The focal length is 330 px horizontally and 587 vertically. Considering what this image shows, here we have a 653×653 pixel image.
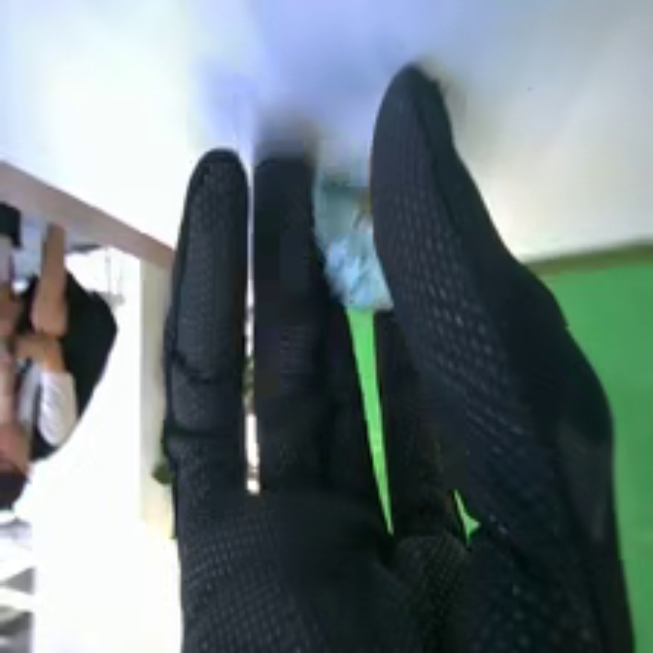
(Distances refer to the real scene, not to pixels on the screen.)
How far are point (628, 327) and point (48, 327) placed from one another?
262.2 centimetres

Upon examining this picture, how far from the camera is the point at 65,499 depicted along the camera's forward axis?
2698 millimetres

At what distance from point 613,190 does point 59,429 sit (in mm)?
2448

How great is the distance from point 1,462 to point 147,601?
111.1cm

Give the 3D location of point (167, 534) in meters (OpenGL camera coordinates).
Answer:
(-1.259, -0.921, -2.542)

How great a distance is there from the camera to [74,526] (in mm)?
2650

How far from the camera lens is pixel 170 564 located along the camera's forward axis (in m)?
2.436

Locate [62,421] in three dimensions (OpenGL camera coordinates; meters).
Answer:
(-1.539, -0.314, -1.881)

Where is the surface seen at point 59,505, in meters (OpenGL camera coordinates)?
(-2.260, -0.855, -2.732)

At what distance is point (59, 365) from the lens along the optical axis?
185.7 cm

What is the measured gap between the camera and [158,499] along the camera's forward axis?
2516 millimetres

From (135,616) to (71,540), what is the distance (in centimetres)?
71.7

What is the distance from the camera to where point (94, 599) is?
256.6cm

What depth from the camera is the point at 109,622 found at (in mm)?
2518

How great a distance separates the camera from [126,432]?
2.460 metres

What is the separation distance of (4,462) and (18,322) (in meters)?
0.450

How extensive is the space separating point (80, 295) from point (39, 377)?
331mm

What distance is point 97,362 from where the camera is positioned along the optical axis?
2019mm
